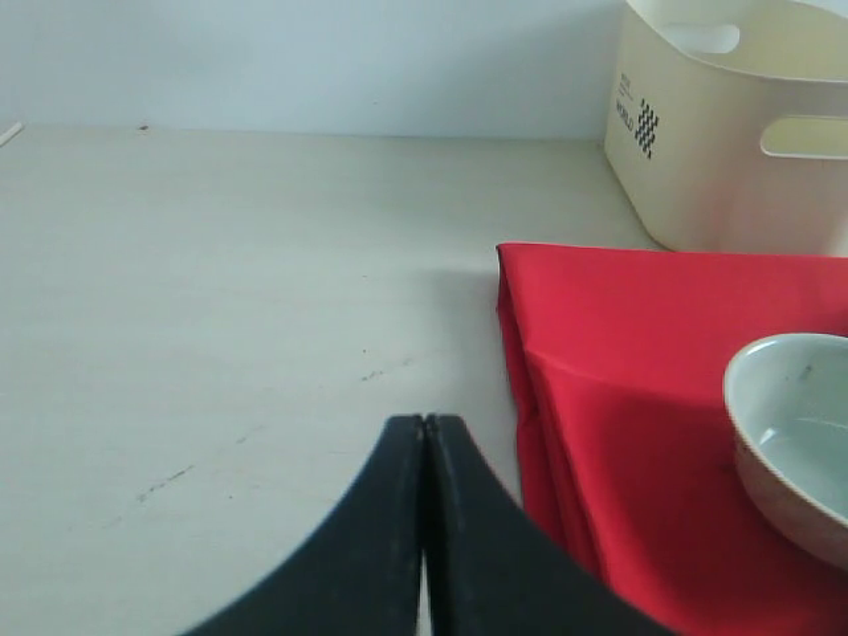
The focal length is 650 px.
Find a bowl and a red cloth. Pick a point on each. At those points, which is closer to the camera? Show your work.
Bowl: pixel (785, 380), depth ≈ 30.4 cm
Red cloth: pixel (623, 338), depth ≈ 35.4 cm
Depths: 30.4 < 35.4
Answer: bowl
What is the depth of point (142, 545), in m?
0.277
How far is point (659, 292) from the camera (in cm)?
38.9
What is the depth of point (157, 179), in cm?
55.5
